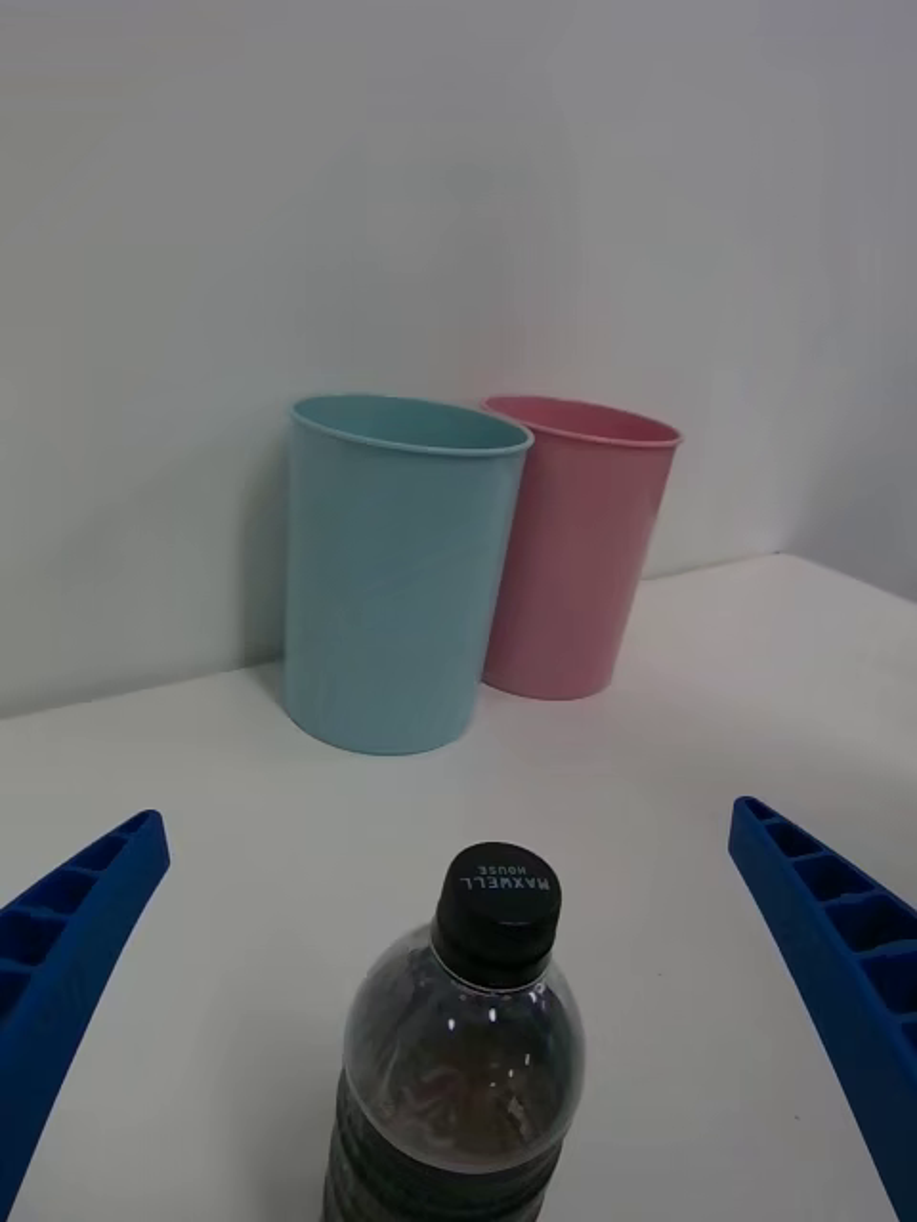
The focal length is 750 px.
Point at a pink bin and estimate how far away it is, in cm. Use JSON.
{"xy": [591, 499], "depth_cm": 55.8}
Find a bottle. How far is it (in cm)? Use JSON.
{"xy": [467, 1062], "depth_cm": 18.7}
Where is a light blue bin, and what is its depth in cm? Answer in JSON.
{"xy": [396, 541], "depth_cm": 46.4}
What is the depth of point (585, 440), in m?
0.54
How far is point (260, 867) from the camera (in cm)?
42.3
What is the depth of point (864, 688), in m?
0.73
